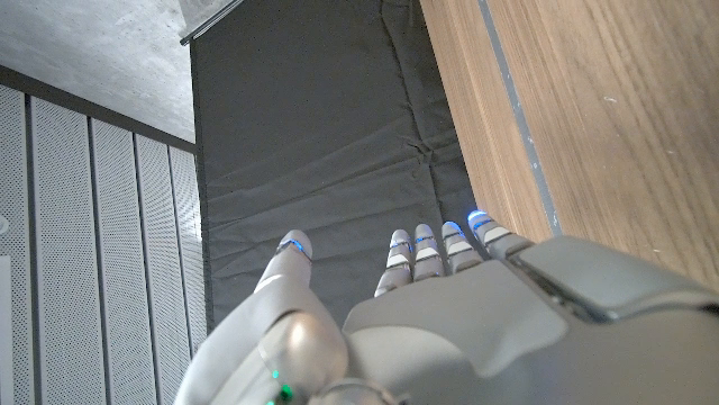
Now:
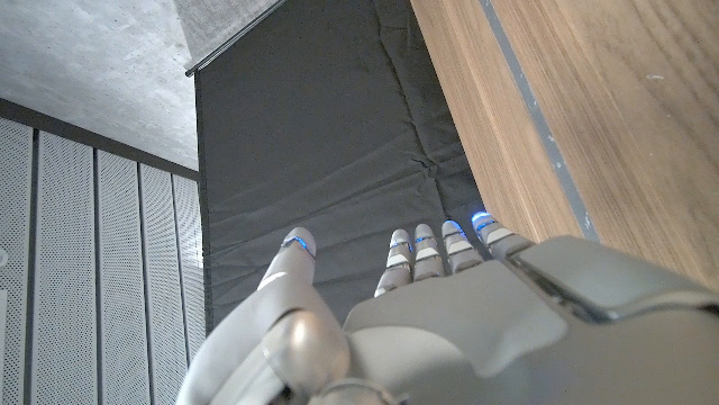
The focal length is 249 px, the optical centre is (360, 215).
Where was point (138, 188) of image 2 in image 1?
[135, 160]
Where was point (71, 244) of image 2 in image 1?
[70, 217]
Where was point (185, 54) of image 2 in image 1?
[180, 21]
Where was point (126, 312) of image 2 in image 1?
[127, 286]
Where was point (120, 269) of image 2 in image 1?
[120, 243]
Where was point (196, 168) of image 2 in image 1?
[192, 140]
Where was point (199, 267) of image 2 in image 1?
[198, 240]
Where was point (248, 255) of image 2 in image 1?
[246, 232]
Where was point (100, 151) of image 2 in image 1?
[94, 120]
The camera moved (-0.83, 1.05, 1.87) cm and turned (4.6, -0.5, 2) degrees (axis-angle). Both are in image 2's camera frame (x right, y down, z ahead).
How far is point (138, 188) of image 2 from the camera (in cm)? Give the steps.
Match in image 1: (135, 160)
Lens distortion: small
Corrected for the turn = (135, 160) rotated by (-4.6, 0.5, -2) degrees = (140, 189)
Shift in x = 140 − 138 = 2 px, too small to triangulate
Depth by eye ≈ 146.8 cm
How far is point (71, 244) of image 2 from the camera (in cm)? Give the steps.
Match in image 1: (70, 217)
Lens distortion: small
Corrected for the turn = (70, 217) rotated by (-4.6, 0.5, -2) degrees = (74, 247)
Shift in x = 74 − 71 = 3 px, too small to triangulate
Depth by eye ≈ 113.3 cm
